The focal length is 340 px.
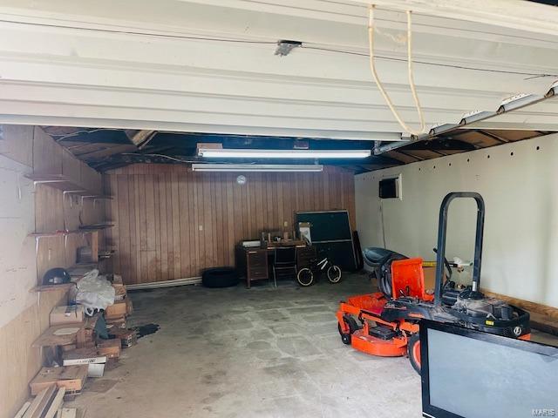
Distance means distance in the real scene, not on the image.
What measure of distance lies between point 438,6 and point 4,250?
2933 millimetres

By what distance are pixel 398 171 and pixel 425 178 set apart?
2.59 ft

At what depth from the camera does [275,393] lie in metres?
2.81

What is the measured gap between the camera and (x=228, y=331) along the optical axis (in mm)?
4277

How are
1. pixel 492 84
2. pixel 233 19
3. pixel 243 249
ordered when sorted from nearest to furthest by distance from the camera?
pixel 233 19 < pixel 492 84 < pixel 243 249

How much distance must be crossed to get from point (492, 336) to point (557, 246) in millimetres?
3749

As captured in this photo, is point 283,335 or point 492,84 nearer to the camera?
point 492,84

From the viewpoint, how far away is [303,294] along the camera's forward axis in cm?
600

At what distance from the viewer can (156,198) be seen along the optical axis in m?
7.11

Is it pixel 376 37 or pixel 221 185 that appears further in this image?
pixel 221 185

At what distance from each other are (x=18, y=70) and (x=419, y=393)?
128 inches

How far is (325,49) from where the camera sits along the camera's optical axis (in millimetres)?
1331

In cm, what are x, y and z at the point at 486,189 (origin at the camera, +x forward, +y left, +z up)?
(482, -291, 28)

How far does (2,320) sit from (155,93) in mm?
1890

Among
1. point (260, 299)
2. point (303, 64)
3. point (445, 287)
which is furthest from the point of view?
point (260, 299)

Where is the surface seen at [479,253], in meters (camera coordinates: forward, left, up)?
(2.94, -1.72, -0.39)

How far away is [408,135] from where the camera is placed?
10.6ft

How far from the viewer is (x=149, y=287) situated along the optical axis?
6879 mm

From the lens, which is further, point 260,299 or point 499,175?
point 260,299

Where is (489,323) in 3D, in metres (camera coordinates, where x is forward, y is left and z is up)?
(2.50, -1.54, -0.84)

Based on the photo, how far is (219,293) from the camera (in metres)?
6.32

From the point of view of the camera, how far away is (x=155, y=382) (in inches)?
120

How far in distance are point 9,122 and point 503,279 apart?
553 cm
